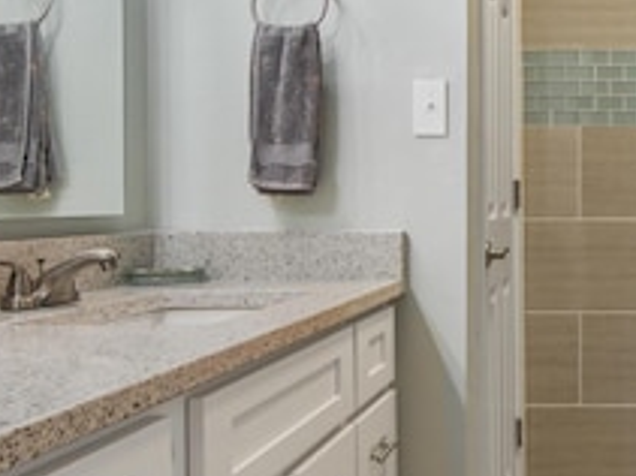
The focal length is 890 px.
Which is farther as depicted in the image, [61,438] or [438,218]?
[438,218]

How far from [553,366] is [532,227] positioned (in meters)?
0.45

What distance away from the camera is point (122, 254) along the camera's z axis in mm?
1948

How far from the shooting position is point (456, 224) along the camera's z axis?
6.09ft

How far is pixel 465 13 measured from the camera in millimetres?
1829

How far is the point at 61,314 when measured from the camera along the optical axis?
159 cm

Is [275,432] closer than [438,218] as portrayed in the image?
Yes

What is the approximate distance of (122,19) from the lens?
1.95 m

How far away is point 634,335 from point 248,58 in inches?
60.5

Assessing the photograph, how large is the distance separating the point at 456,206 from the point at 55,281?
0.75 metres

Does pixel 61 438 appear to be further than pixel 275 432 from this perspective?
No

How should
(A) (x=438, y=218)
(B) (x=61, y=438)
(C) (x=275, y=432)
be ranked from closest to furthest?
1. (B) (x=61, y=438)
2. (C) (x=275, y=432)
3. (A) (x=438, y=218)

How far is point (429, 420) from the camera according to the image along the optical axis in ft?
6.15

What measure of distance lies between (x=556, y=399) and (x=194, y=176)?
1.42m

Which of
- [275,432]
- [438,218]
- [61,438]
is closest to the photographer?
[61,438]

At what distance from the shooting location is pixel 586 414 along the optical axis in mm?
2763

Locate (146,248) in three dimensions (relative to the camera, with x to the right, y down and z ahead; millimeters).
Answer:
(-341, 19, 2025)

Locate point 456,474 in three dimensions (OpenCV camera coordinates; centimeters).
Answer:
(30, 49, 186)

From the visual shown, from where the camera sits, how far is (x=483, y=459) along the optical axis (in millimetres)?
2036

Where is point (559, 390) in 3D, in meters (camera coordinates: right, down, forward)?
(0.78, 0.49, 2.79)

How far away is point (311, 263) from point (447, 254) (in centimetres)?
29

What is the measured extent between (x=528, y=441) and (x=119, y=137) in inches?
63.5

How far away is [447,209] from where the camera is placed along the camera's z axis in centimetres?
186
